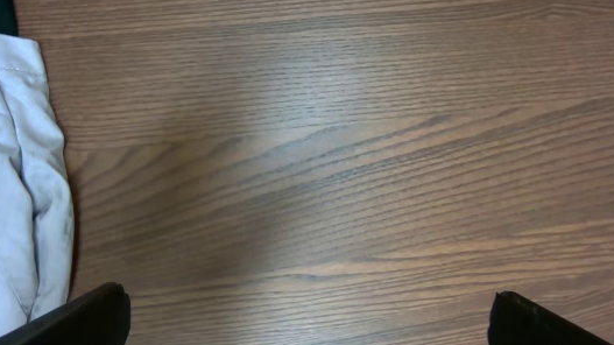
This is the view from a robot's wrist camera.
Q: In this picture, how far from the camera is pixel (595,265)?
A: I'd say 37 cm.
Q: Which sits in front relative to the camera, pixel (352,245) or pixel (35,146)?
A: Pixel (35,146), by the look of it.
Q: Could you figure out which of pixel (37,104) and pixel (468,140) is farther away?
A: Pixel (468,140).
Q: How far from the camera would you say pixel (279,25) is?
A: It's 31 cm away.
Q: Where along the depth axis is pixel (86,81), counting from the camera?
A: The depth is 30 cm.
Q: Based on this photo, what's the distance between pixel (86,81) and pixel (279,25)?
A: Approximately 16 cm.
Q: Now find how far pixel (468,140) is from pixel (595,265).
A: approx 19 cm
